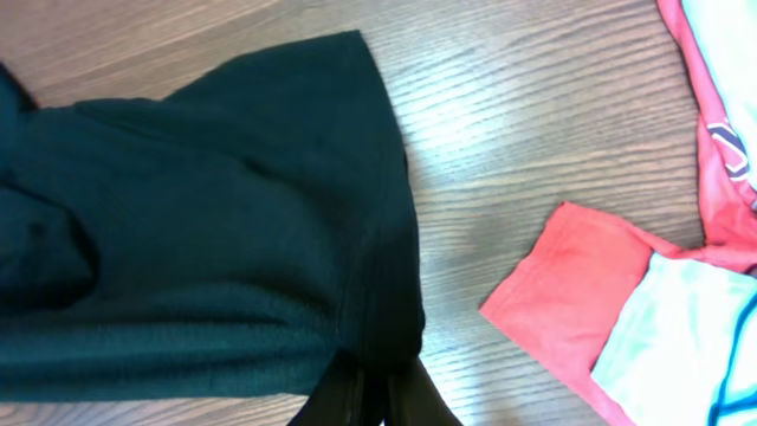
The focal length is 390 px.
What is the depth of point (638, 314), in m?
0.345
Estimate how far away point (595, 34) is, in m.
0.341
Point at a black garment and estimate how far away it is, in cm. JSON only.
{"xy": [208, 226], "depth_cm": 40.4}
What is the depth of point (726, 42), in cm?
30.3
